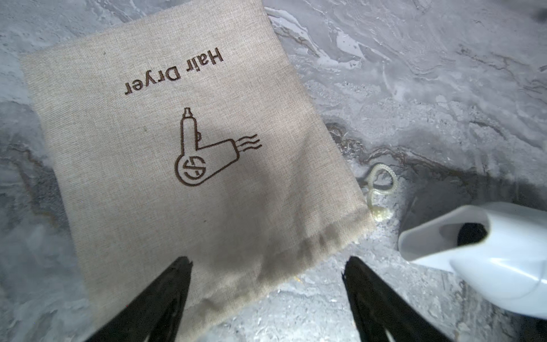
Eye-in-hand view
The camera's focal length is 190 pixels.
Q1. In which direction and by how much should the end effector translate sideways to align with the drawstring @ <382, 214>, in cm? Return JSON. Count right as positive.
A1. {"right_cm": 9.7}

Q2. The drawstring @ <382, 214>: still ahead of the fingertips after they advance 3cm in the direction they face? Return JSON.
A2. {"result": true}

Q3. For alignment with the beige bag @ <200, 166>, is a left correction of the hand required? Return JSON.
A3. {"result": true}

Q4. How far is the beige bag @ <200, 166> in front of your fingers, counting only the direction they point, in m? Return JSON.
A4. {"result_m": 0.078}

